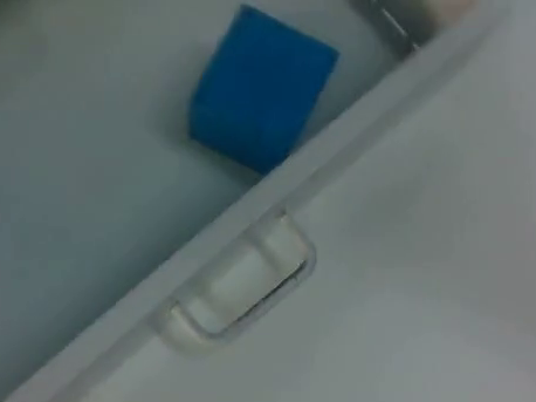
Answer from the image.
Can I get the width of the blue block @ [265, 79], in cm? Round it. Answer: The estimated width of the blue block @ [265, 79] is 5 centimeters.
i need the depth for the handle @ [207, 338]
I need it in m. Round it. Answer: The distance between the lens and the handle @ [207, 338] is 0.35 meters.
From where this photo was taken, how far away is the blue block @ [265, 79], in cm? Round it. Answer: The camera sees the blue block @ [265, 79] at a depth of 33 centimeters.
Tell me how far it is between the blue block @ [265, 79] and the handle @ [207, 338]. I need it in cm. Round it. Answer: Measured in 3D, the distance from the blue block @ [265, 79] to the handle @ [207, 338] is 13 centimeters.
